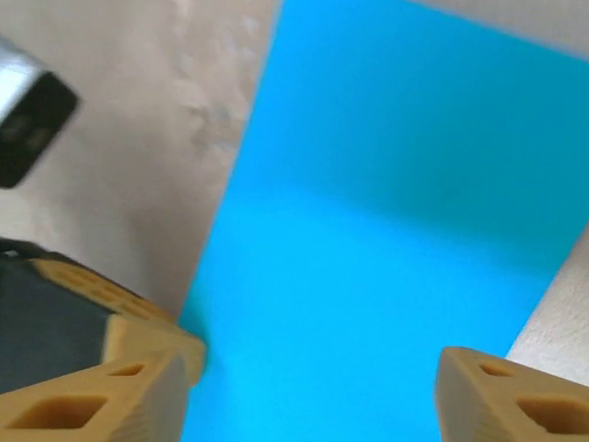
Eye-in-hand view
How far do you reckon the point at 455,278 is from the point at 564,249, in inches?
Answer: Roughly 1.1 in.
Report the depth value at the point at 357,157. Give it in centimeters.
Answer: It's about 13.3 cm away.
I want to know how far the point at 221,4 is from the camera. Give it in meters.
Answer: 0.159 m, roughly.
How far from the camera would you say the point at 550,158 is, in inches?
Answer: Depth: 4.3 in.
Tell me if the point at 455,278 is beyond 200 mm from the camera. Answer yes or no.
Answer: no
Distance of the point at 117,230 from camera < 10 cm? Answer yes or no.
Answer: no
